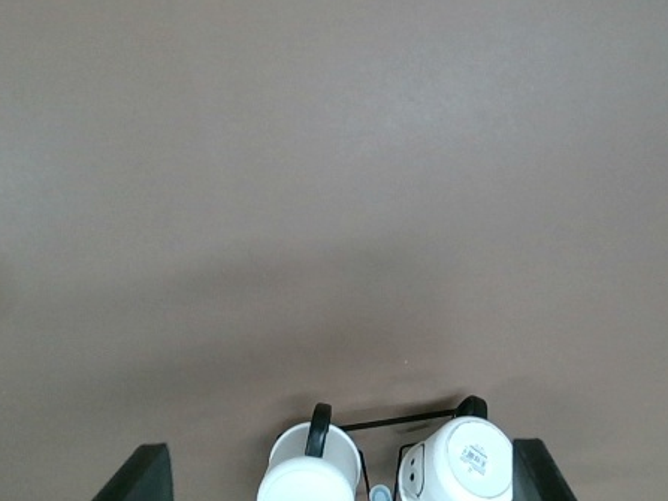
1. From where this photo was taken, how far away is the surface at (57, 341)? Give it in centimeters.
I'd estimate 66.4 cm.
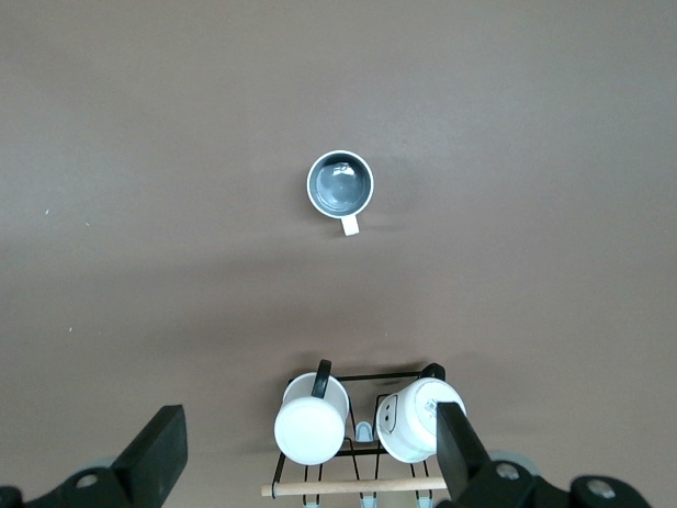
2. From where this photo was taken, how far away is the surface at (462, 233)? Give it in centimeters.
I'd estimate 62.4 cm.
